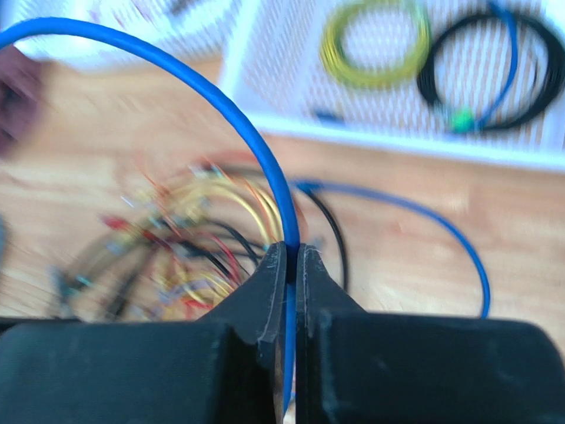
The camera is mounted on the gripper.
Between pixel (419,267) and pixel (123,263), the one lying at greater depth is pixel (123,263).
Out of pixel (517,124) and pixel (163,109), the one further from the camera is pixel (163,109).
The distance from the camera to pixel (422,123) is 40.2 centimetres.
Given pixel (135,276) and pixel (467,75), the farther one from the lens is pixel (135,276).
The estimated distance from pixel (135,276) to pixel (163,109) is 22.8 centimetres.
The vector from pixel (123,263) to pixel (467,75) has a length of 46.1 centimetres.
